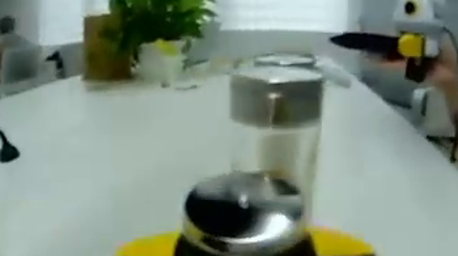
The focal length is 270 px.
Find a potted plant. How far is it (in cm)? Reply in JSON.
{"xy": [157, 18], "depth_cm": 82.3}
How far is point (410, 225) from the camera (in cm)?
18.6
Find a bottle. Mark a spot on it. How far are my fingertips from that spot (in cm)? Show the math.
Where the fingertips would meet: pixel (240, 217), depth ≈ 12.4 cm
Bottle: pixel (274, 99), depth ≈ 14.1 cm
Ahead = object depth − fingertip depth = 14.1 − 12.4 = 1.7 cm
Right of the fingertips ≈ 1.7 cm
Down from the fingertips ≈ -5.7 cm
Distance = √(ahead² + right² + down²) = √(1.7² + 1.7² + (-5.7)²) = 6.2 cm
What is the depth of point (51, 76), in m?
2.33
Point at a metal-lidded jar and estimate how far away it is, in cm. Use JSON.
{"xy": [245, 234], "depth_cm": 8.0}
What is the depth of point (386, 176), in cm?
26.9
